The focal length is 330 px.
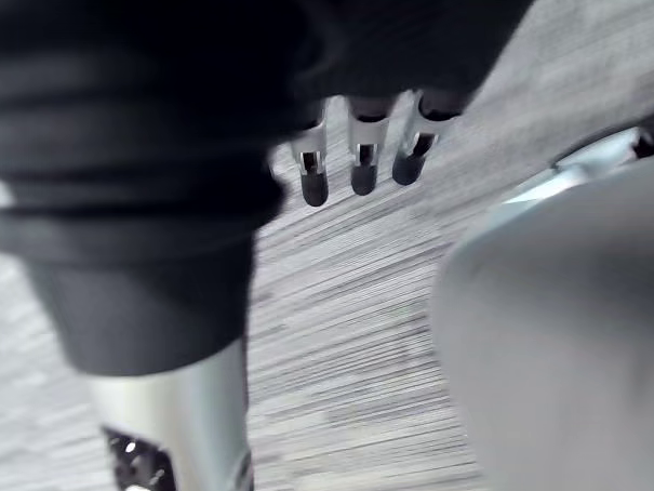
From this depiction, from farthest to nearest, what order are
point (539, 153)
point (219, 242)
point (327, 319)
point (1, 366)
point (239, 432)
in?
point (1, 366) → point (327, 319) → point (539, 153) → point (239, 432) → point (219, 242)

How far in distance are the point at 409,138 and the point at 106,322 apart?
0.131 meters

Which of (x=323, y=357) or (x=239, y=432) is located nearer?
(x=239, y=432)

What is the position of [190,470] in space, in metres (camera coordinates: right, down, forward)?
(-0.035, 0.058, 0.081)

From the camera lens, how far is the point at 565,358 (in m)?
0.192

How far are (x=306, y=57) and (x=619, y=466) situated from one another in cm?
24.6

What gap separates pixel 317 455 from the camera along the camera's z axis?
27.92 inches

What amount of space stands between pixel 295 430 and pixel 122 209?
2.586ft

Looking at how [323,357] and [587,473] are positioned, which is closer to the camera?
[587,473]

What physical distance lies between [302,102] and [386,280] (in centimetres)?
57.9

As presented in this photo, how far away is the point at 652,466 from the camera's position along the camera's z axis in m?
0.155

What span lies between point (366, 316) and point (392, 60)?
60.7 cm

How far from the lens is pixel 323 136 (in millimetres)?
125

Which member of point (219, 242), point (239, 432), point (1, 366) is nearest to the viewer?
point (219, 242)

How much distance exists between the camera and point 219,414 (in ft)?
0.271

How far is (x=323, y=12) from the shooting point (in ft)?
0.146

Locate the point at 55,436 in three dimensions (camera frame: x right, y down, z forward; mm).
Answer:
(-746, 525, 850)

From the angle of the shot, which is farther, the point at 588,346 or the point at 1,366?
the point at 1,366

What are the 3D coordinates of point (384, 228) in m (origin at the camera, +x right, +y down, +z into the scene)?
(0.104, -0.030, 0.598)

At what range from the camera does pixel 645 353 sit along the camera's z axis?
0.538 ft

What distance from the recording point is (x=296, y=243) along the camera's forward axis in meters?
0.637

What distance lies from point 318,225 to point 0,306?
0.891 m

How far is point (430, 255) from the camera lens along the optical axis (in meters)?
0.590
